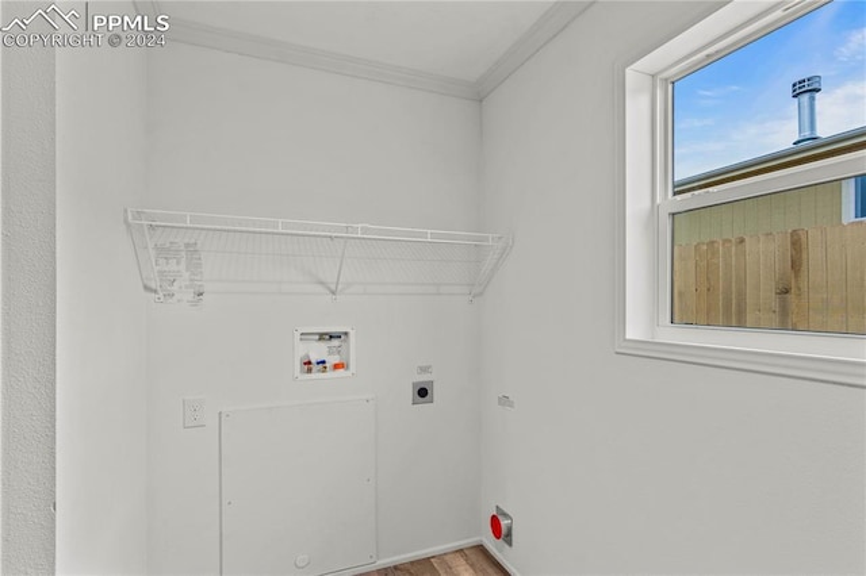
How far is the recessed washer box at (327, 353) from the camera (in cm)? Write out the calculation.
Edges: (294, 353), (354, 353)
Actual size ≈ 27.2 cm
Apparent size = 354 - 294 = 60 px
Focal length ≈ 430 px
Depth = focal length * actual size / apparent size = 430 * 27.2 / 60 = 194.9 cm
